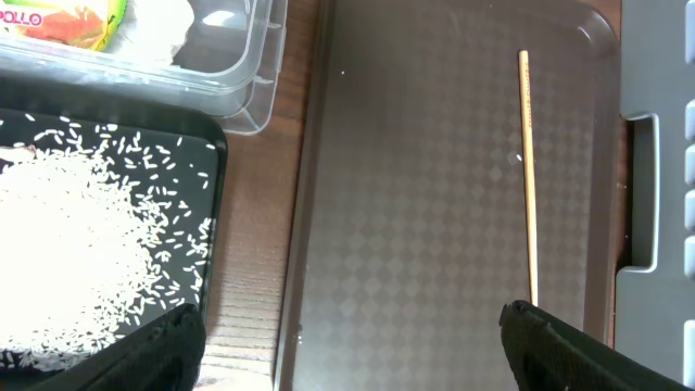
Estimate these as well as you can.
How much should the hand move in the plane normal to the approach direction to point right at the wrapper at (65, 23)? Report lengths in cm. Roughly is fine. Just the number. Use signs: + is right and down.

[-18, -7]

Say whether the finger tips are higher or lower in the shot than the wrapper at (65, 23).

lower

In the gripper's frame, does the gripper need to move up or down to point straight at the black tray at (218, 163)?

down

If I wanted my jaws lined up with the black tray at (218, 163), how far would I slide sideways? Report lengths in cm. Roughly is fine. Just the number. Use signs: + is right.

-10

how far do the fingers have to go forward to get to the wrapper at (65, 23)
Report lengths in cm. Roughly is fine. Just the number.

17

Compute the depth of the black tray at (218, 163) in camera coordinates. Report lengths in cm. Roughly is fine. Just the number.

26

